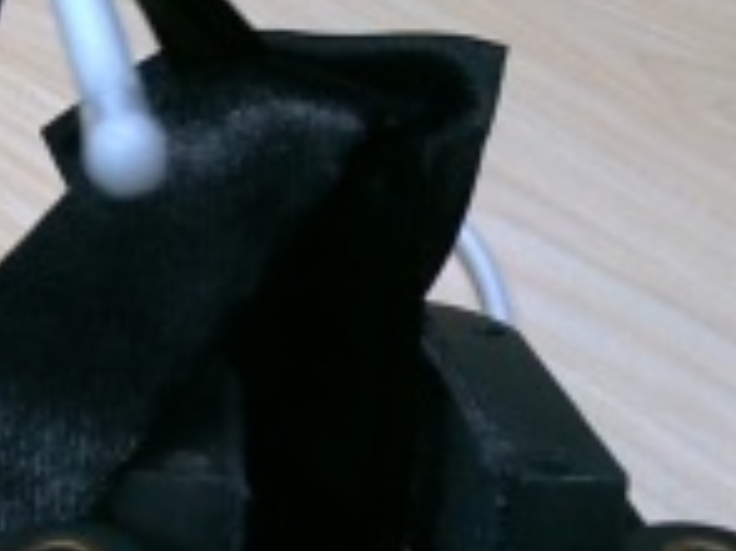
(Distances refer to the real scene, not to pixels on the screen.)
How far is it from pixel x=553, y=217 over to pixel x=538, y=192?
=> Approx. 0.9cm.
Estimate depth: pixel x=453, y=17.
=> Approx. 33.3cm.
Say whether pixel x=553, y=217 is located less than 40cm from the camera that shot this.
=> Yep.
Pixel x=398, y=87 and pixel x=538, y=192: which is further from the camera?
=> Pixel x=538, y=192.
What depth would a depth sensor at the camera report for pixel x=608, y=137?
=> Approx. 31.0cm.
